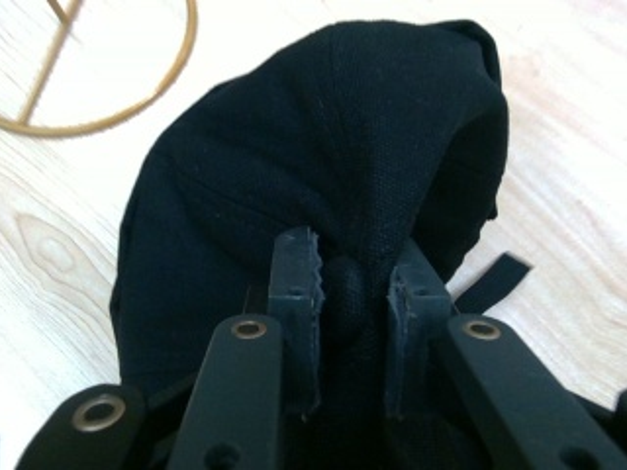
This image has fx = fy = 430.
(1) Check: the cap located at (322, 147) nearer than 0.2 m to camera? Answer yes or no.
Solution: Yes
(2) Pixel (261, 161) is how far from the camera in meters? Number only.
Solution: 0.126
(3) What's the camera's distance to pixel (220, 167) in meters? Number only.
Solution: 0.136
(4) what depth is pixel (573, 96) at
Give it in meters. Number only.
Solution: 0.273
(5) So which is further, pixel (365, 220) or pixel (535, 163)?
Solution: pixel (535, 163)
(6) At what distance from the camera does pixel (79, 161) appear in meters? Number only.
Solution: 0.243
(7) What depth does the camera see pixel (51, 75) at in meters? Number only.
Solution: 0.254
